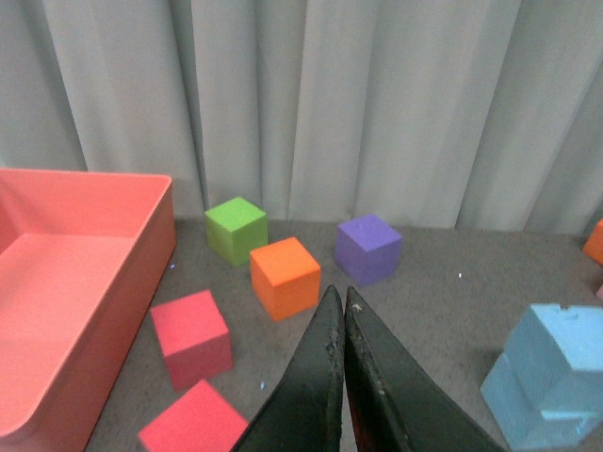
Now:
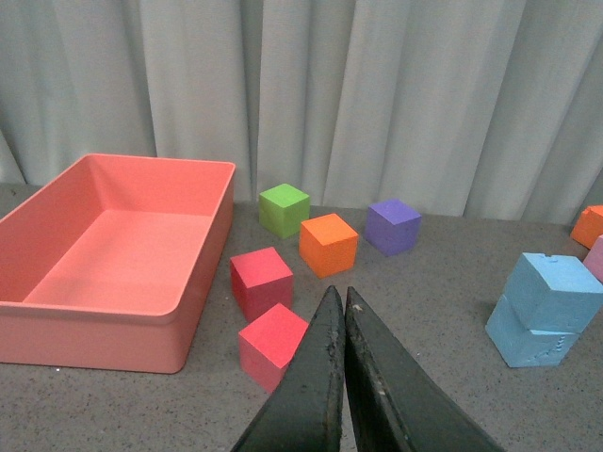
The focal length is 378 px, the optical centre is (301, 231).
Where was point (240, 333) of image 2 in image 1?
[142, 434]
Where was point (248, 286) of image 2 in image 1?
[167, 353]
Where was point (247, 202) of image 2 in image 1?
[197, 218]
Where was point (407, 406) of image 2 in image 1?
on the gripper
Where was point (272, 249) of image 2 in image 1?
[208, 292]
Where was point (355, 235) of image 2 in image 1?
[317, 269]
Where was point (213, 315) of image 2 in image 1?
[130, 383]
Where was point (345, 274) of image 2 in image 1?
[307, 314]
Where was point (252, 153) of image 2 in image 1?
[200, 159]
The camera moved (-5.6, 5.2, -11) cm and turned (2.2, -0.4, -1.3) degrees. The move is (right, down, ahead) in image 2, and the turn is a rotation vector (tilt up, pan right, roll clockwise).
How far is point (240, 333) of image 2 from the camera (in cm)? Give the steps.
In image 1: (142, 434)
Lens distortion: small
Without the rotation = (142, 434) rotated by (-2.2, 0.4, 1.3) degrees = (137, 449)
Disparity in y = 449 - 333 = 116 px
Pixels from centre = 449 - 231 = 218 px
Depth = (focal length * move down - pixels from centre * move ahead) / disparity = (378 * 5.2 - 218 * (-11)) / 116 = (1965.6 - (-2398)) / 116 = 4363.6 / 116 = 37.6 cm
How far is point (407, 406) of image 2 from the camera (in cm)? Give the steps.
In image 1: it moves with the camera, so can't triangulate
Depth by eye: about 6.1 cm
